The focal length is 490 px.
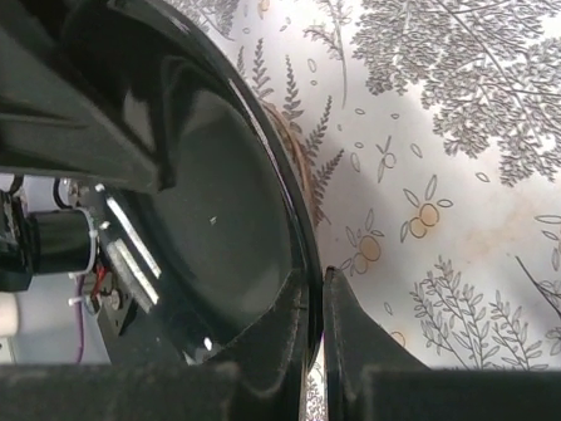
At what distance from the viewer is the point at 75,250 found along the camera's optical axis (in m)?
0.476

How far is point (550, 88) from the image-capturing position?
16.0 centimetres

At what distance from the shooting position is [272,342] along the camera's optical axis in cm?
8.8

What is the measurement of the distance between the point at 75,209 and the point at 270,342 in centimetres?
46.5

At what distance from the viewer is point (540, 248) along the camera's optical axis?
163mm

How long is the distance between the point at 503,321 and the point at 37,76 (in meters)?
0.195

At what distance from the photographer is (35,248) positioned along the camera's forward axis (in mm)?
455

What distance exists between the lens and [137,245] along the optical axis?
0.231 meters

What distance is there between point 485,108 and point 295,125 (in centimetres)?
11.1

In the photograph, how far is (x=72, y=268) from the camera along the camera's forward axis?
0.485 metres

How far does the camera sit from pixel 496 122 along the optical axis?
0.576 feet

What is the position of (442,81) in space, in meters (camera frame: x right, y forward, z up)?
(0.065, 0.193, 0.052)

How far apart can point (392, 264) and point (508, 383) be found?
18.8 centimetres

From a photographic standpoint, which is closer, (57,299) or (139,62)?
(139,62)

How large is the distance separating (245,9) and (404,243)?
17.9 cm

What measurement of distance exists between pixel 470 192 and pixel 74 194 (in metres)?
0.472

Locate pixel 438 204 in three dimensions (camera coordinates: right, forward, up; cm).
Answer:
(6.4, 19.6, 0.3)

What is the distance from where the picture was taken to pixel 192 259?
0.213 meters

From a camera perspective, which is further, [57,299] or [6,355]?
[6,355]

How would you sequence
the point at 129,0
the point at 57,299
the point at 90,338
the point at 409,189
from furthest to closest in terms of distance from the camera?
the point at 57,299, the point at 90,338, the point at 409,189, the point at 129,0

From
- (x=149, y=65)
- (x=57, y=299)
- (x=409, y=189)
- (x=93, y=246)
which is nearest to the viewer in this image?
(x=149, y=65)

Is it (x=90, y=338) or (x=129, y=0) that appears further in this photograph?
(x=90, y=338)

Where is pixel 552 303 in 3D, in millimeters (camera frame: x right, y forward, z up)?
(93, 160, -32)
